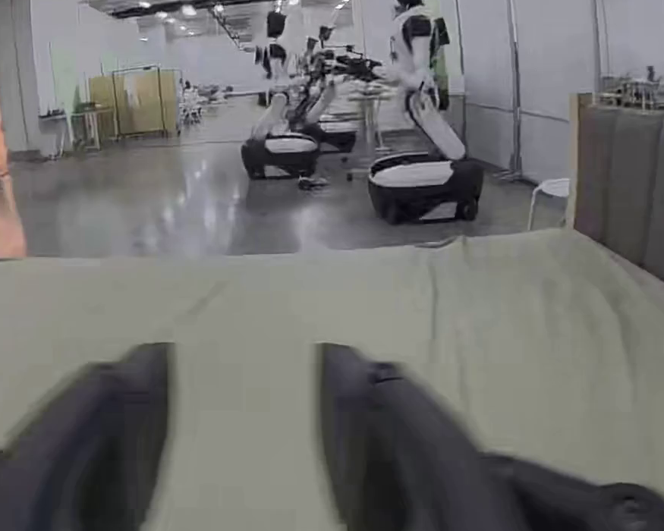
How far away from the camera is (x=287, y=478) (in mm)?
484

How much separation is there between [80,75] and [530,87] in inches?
287.96

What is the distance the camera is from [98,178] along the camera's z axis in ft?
14.519

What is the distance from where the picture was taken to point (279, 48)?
338.7cm

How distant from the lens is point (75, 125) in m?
6.224

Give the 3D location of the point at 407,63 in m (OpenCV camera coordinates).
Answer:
(0.479, -1.153, 2.326)

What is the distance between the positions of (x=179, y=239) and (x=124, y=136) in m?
5.523

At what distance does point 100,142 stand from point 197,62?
7.651 ft

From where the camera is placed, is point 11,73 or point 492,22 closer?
point 492,22

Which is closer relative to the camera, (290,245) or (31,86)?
(290,245)

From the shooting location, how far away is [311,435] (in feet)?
1.802

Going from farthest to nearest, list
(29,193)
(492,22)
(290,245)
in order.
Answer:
(29,193)
(492,22)
(290,245)

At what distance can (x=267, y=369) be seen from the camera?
682mm

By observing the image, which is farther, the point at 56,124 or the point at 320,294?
the point at 56,124

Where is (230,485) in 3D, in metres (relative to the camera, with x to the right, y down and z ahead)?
(-0.106, 0.265, 0.468)

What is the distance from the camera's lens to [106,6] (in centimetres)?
618.8

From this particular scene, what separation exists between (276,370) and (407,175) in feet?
6.648

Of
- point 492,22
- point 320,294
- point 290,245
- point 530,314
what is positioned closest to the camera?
point 530,314

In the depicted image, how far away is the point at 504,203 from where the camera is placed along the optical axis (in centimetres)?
282.5

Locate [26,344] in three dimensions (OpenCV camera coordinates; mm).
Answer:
(-567, 182, 684)

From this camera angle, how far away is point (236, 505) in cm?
44.1

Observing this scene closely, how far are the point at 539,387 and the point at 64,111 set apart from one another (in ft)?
24.591

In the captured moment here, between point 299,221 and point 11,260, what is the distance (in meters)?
1.945
